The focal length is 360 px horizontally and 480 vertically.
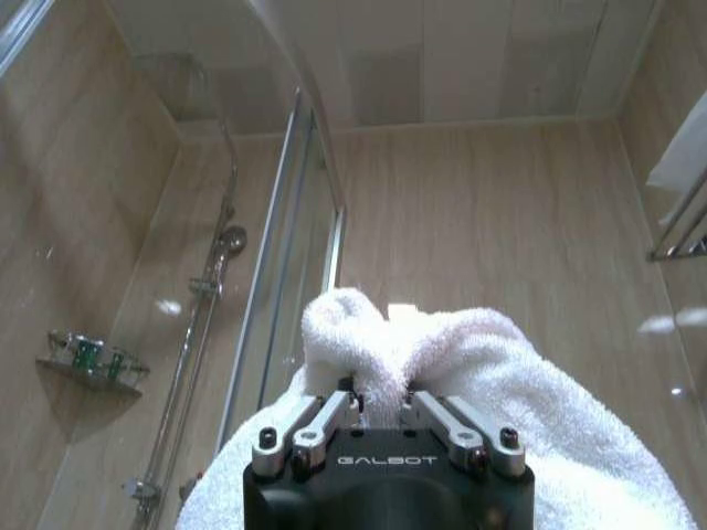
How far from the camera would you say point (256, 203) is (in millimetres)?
1516

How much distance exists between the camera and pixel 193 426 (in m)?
1.199

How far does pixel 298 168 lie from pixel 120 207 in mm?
826

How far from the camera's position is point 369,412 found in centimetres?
20.0

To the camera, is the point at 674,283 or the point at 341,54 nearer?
the point at 674,283

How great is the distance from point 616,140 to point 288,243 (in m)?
1.331

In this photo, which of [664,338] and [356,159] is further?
[356,159]

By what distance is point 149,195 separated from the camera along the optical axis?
1.550 meters

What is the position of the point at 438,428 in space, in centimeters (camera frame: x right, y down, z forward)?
(3.4, 5.0, 14.9)

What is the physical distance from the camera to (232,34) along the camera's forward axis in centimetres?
136.6

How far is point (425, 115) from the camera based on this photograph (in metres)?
1.526

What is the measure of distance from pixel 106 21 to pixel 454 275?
148.6cm

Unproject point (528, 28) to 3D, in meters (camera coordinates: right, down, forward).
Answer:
(0.617, -0.647, 1.272)

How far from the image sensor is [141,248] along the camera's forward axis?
1508 mm

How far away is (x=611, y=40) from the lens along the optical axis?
1.279 m

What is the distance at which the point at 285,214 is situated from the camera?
3.215 feet

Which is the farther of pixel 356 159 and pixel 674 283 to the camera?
pixel 356 159

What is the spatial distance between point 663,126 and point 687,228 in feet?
1.676

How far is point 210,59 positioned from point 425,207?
962 millimetres

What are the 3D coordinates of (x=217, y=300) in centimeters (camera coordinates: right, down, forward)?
(-52.8, 8.9, 136.2)

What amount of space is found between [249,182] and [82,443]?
93.7cm
